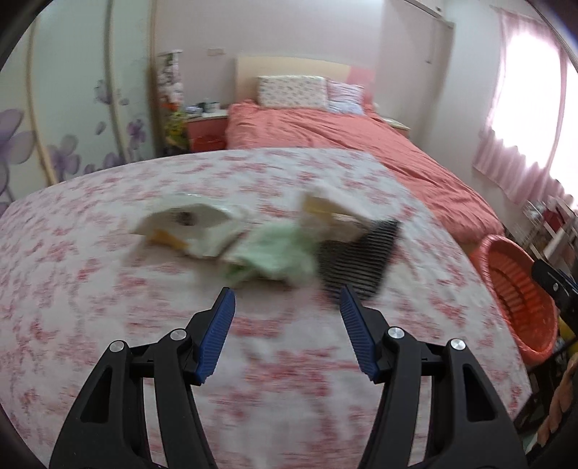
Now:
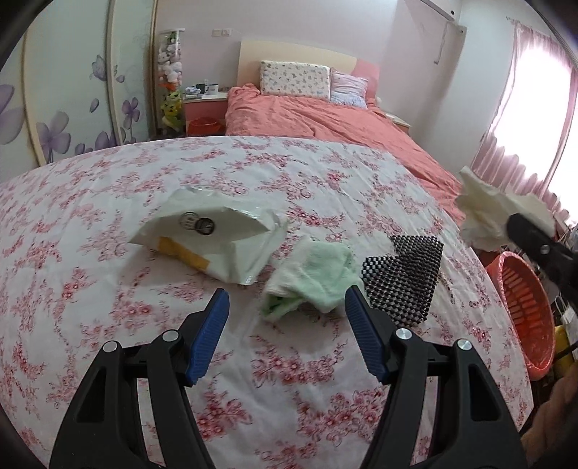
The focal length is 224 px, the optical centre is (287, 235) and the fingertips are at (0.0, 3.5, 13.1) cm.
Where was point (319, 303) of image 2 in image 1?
[265, 270]
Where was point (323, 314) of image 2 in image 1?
[276, 283]
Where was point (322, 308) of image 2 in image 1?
[269, 274]
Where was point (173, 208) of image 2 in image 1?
[163, 207]
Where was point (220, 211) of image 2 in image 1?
[196, 207]
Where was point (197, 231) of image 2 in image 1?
[180, 223]
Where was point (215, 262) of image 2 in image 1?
[194, 245]
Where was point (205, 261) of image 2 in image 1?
[186, 244]
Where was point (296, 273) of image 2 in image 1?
[250, 248]
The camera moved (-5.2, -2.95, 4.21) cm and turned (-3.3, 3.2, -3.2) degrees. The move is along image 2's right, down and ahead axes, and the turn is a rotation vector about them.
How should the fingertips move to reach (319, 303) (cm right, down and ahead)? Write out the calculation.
Match in image 1: (265, 270)
Lens distortion: small
Without the rotation = (265, 270) rotated by (3.3, -3.2, 3.2) degrees = (251, 255)
Parallax in x = 251 − 319 = -68 px
Pixels from centre = 251 − 287 = -36 px
Depth = (focal length × move right − pixels from centre × move ahead) / parallax = (224 × (-5.2) − (-36) × 4.21) / (-68) = (-1164.8 − (-151.56)) / (-68) = -1013.24 / (-68) = 14.9 cm
Right of the camera ≈ 2.2 cm
Down from the camera ≈ 4.8 cm
From the fingertips = (right, down, depth) − fingertips = (2.2, 4.8, 14.9) − (0.0, 3.5, 13.1) = (2.2, 1.3, 1.8) cm
Between the fingers? maybe
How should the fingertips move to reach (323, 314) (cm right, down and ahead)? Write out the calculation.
Match in image 1: (276, 283)
Lens distortion: small
Without the rotation = (276, 283) rotated by (3.3, -3.2, 3.2) degrees = (261, 269)
Parallax in x = 261 − 323 = -62 px
Pixels from centre = 261 − 287 = -26 px
Depth = (focal length × move right − pixels from centre × move ahead) / parallax = (224 × (-5.2) − (-26) × 4.21) / (-62) = (-1164.8 − (-109.46)) / (-62) = -1055.34 / (-62) = 17.0 cm
Right of the camera ≈ 2.9 cm
Down from the camera ≈ 6.4 cm
From the fingertips = (right, down, depth) − fingertips = (2.9, 6.4, 17.0) − (0.0, 3.5, 13.1) = (2.9, 2.9, 3.9) cm
Between the fingers? no
